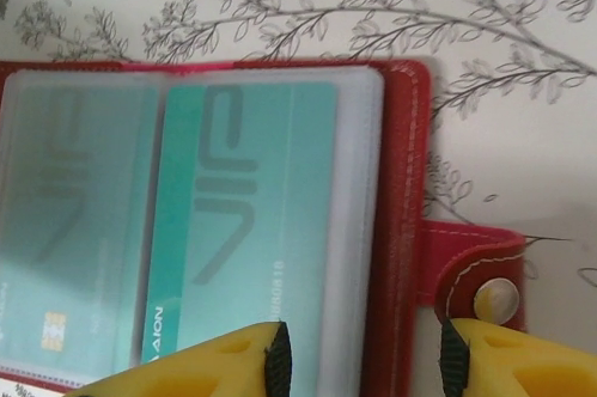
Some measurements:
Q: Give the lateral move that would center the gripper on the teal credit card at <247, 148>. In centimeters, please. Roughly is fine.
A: 3 centimeters to the left
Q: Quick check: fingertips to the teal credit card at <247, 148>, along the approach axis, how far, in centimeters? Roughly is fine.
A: 5 centimeters
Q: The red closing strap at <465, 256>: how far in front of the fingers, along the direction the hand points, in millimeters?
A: 23 millimeters
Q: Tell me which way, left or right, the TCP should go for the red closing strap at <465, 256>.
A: right
